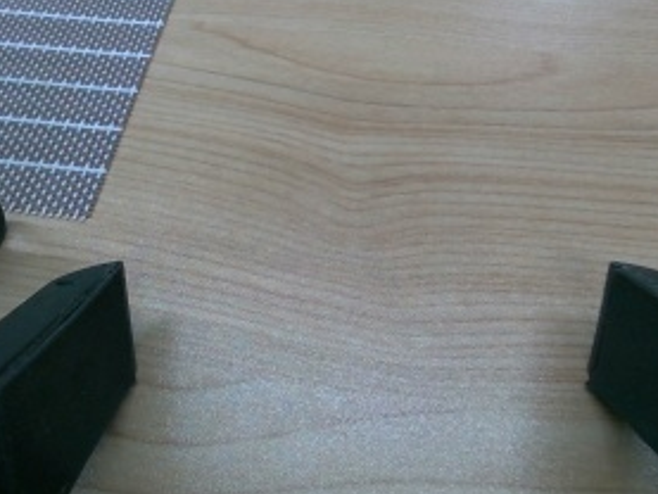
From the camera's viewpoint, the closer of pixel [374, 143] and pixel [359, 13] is pixel [374, 143].
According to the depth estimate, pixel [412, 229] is 11.5 cm from the camera.
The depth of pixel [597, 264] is 11.1 cm.
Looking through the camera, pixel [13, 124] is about 12.5 cm away.
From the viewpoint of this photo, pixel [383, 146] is 12.5 cm away.
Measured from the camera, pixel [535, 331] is 10.4 cm away.
